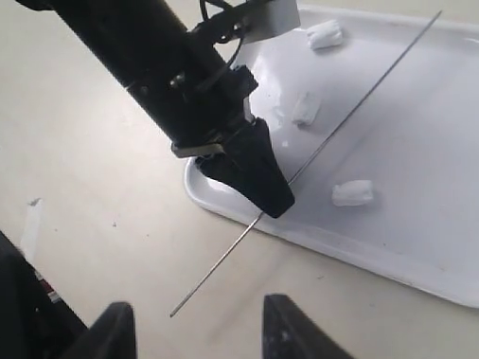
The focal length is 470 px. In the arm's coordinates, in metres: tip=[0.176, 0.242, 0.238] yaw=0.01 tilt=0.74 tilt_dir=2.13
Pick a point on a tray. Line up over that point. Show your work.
Tray: at (433, 188)
Spot straight below the gripper: (338, 336)
Error right in the image ≈ 0.072 m
Error up in the image ≈ 0.104 m
Image right, in the arm's axes = (cos(yaw), sin(yaw)) = (cos(0.01), sin(0.01)) = (1.000, 0.010)
Image up, in the arm's axes = (-sin(yaw), cos(yaw)) = (-0.010, 1.000)
Move = error right * image right + error up * image up = 0.072 * (1.000, 0.010) + 0.104 * (-0.010, 1.000) = (0.071, 0.105) m
Goal = tip + move = (0.176, 0.242) + (0.071, 0.105) = (0.247, 0.347) m
Distance to move = sqrt(0.071^2 + 0.105^2) = 0.127 m
Lined up before moving (within 0.02 m)? 0.127 >= 0.02, so no
